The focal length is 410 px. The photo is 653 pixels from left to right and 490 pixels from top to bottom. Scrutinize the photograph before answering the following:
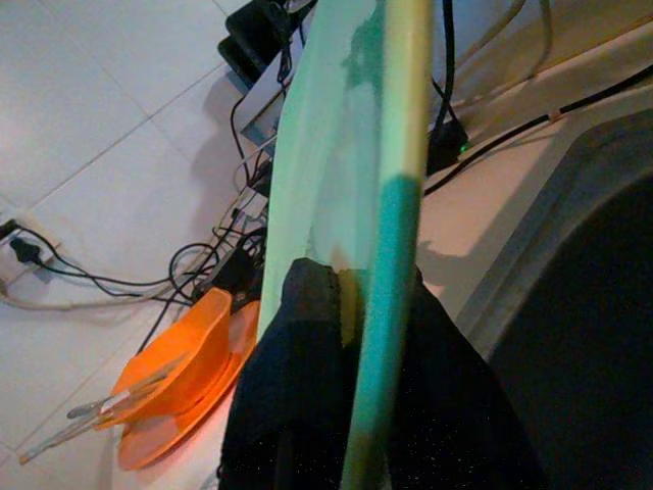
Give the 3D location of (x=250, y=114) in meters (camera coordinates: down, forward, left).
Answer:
(-0.250, 0.810, 0.155)

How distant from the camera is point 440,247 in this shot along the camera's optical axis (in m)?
0.361

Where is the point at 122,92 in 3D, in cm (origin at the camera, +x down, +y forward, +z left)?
(-28.3, 77.2, 39.2)

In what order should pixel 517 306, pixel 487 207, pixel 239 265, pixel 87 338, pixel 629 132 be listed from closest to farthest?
1. pixel 517 306
2. pixel 629 132
3. pixel 487 207
4. pixel 239 265
5. pixel 87 338

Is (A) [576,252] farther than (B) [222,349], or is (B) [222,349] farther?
(B) [222,349]

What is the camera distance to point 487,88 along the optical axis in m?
0.441

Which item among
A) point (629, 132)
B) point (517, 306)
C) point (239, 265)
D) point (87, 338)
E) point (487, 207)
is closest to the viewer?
point (517, 306)

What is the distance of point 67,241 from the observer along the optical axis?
0.717 meters

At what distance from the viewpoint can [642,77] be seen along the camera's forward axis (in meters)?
0.326

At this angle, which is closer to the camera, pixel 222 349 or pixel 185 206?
pixel 222 349

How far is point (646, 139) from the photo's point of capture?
0.280 m

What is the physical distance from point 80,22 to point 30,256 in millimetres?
432

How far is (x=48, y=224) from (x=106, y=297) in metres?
0.161

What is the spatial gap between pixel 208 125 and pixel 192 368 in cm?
58.6

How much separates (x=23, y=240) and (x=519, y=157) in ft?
2.470

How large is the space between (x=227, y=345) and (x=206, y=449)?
10.7 centimetres

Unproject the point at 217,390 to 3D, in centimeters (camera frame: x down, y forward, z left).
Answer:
(15.8, 42.8, 11.6)

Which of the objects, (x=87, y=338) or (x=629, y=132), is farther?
(x=87, y=338)

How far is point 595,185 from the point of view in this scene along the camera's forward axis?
0.924 feet

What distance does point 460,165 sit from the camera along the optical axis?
44.8cm

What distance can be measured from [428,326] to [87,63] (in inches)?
34.80

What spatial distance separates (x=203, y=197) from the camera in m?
0.835

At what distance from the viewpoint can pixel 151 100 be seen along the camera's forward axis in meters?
0.796
